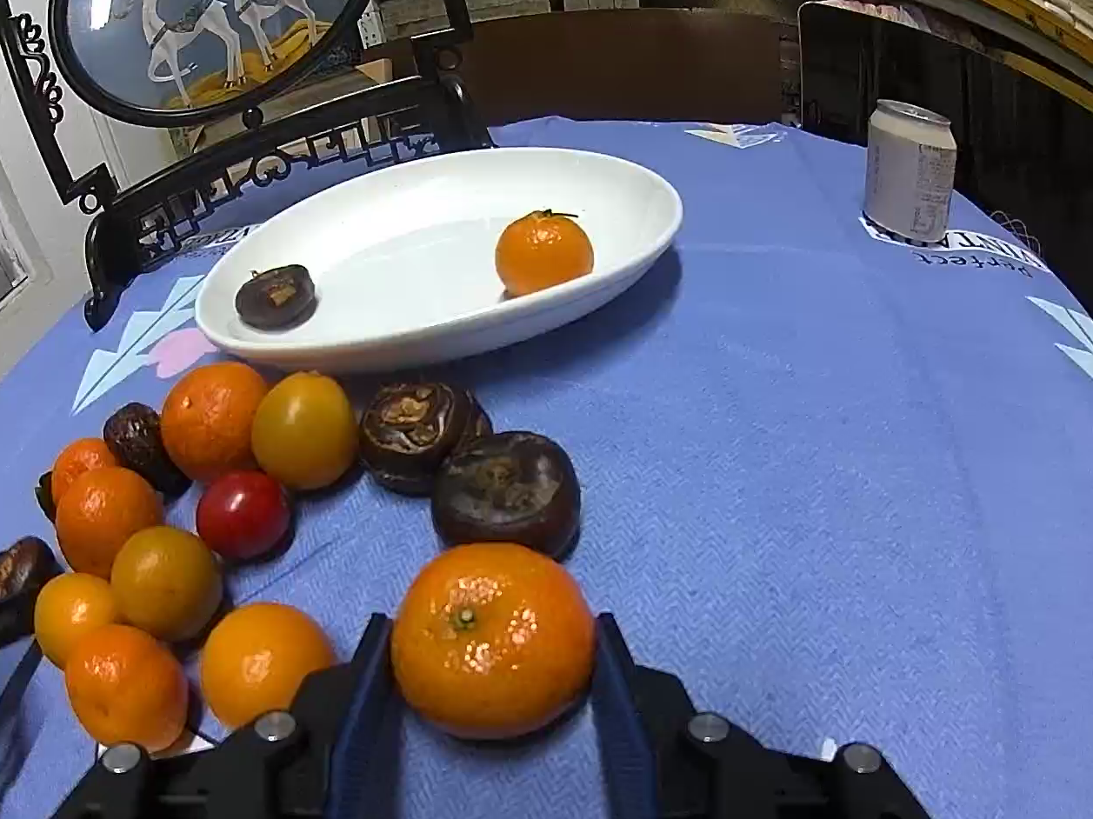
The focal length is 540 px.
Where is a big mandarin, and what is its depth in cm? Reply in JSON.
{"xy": [492, 638], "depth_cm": 10.1}
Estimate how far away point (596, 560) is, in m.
0.14
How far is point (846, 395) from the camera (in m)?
0.17
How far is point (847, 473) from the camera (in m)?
0.14
